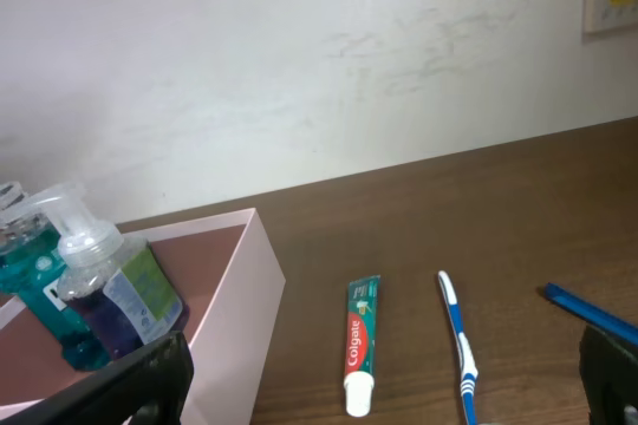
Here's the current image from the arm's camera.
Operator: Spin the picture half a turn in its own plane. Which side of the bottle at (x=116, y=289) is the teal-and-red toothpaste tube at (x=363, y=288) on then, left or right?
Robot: left
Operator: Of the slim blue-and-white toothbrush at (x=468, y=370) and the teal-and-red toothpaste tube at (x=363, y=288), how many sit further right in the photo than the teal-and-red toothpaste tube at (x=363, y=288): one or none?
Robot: one
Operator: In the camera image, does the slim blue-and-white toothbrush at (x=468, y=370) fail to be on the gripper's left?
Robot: yes
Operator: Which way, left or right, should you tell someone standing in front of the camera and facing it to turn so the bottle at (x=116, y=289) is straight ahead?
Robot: right
